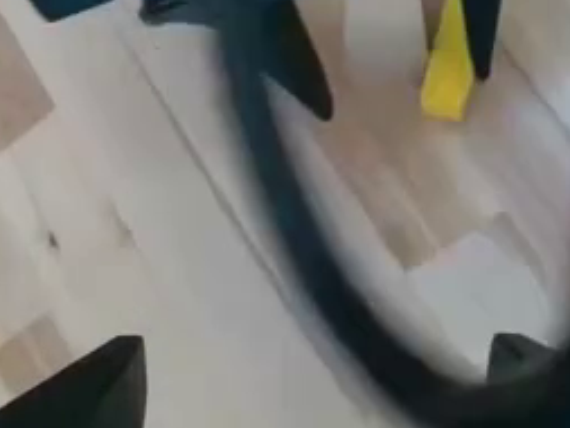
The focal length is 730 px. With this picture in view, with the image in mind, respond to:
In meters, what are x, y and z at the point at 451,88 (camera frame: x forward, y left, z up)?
(0.264, -0.058, 0.044)

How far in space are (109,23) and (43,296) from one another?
124 mm

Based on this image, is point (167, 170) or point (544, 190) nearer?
point (544, 190)

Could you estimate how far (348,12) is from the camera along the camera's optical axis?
0.978ft

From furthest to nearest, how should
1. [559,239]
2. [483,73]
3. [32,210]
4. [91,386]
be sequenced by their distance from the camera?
1. [32,210]
2. [559,239]
3. [483,73]
4. [91,386]

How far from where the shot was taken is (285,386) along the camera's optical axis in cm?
29.1

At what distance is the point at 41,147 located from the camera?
328mm

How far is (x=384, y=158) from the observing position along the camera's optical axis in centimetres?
28.9

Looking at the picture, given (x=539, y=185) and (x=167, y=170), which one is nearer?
(x=539, y=185)

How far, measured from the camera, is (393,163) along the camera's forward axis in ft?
0.947

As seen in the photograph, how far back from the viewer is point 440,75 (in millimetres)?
264

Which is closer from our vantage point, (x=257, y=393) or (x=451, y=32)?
(x=451, y=32)

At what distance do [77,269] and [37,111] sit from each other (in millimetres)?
75

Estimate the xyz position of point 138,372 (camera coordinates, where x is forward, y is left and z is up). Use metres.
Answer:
(0.098, 0.020, -0.022)

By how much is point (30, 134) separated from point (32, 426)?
0.279 meters

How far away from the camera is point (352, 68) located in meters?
0.296

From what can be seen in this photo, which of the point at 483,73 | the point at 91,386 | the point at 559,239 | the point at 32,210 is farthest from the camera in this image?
the point at 32,210

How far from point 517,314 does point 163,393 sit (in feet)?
0.476

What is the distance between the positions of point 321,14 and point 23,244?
16.4 centimetres

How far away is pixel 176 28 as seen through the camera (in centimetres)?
31.6

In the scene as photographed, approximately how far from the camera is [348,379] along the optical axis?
0.286 meters

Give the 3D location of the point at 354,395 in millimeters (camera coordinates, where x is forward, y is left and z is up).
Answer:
(284, -27, -71)

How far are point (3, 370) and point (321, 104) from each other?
0.188m
